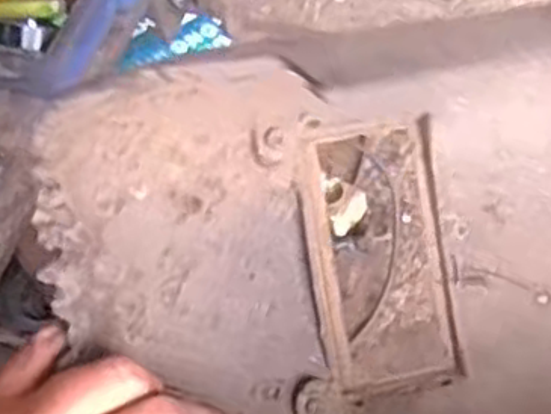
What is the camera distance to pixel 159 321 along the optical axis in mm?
373

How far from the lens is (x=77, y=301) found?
344 millimetres

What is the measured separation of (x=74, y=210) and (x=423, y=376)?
0.502 ft

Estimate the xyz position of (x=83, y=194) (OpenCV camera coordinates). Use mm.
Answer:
(-64, -3, 343)

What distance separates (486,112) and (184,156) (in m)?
0.122

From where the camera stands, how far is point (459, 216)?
0.395m

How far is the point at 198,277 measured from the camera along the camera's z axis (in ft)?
1.252

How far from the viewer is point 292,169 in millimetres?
384

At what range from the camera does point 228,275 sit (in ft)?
1.265

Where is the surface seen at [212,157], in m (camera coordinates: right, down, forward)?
(-0.022, -0.018, 0.371)

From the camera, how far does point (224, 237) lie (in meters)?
0.385

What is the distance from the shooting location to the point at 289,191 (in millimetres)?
385

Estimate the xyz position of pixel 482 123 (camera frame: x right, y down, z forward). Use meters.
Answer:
(0.085, -0.034, 0.388)

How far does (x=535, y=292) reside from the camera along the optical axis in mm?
389
